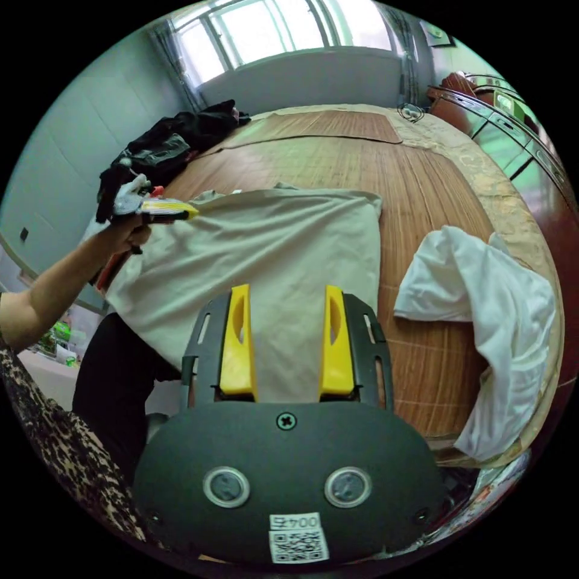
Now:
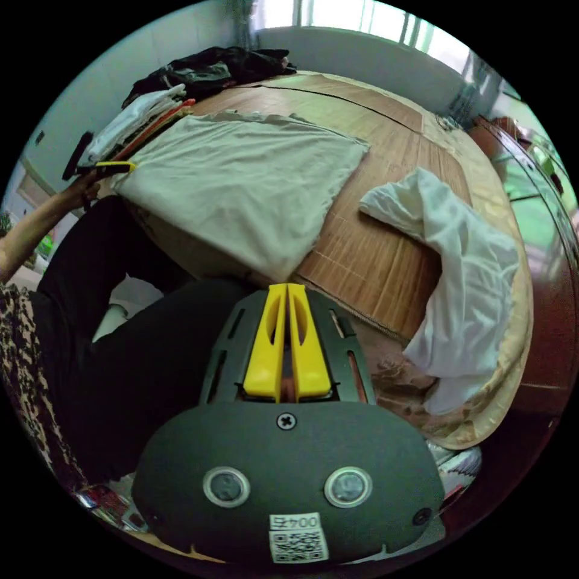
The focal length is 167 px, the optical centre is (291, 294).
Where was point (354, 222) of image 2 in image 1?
[394, 337]
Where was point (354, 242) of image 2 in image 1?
[400, 365]
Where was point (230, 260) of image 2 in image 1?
hidden
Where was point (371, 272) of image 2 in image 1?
[422, 391]
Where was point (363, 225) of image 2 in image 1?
[404, 336]
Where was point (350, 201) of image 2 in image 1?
[382, 306]
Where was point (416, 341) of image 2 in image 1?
[465, 438]
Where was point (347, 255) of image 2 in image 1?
[395, 385]
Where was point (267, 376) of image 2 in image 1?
moved
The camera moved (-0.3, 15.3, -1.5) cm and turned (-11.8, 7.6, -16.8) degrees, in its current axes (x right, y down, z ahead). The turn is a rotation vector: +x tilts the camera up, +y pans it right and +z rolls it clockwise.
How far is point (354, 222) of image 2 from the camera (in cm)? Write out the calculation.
Match in image 1: (394, 337)
Lens distortion: too large to triangulate
Depth: about 22.5 cm
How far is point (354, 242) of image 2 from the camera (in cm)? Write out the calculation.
Match in image 1: (400, 365)
Lens distortion: too large to triangulate
Depth: about 21.6 cm
